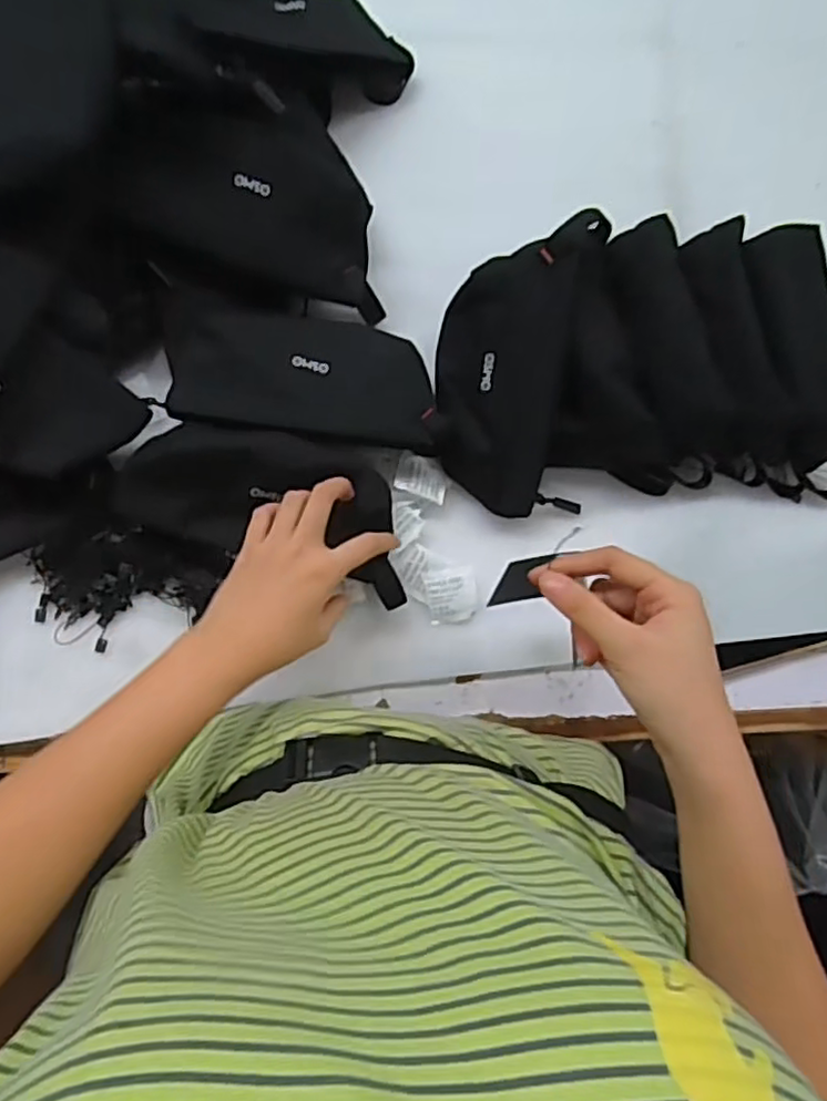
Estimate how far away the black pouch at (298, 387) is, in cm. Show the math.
Edges: (165, 353), (433, 394)
True size ≈ 20.3 cm
Apparent size = √((433 - 165)² + (394 - 353)²) = 271 px
Focal length ≈ 720 px
Distance from the camera = focal length · true size / apparent size = 720 · 20.3 / 271 = 53.9 cm
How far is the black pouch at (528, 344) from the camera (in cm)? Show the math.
Edges: (588, 208), (505, 518)
True size ≈ 23.9 cm
Apparent size = √((588 - 505)² + (518 - 208)²) = 321 px
Distance from the camera = focal length · true size / apparent size = 720 · 23.9 / 321 = 53.6 cm
